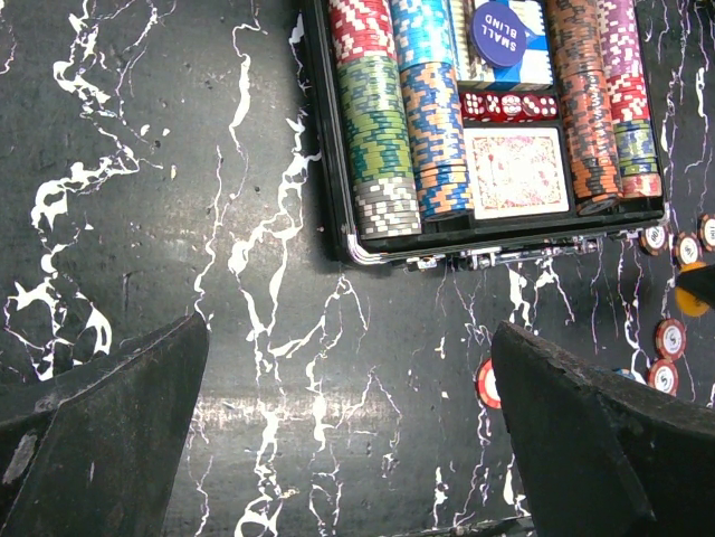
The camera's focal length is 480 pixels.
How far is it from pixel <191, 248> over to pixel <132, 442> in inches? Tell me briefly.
Close to 8 inches.
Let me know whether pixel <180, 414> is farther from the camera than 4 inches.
yes
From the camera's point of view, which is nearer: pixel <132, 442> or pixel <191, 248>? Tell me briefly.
That would be pixel <132, 442>.
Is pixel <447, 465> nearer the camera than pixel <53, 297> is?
no
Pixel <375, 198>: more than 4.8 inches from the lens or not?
yes
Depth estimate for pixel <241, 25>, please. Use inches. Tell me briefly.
Depth: 12 inches.
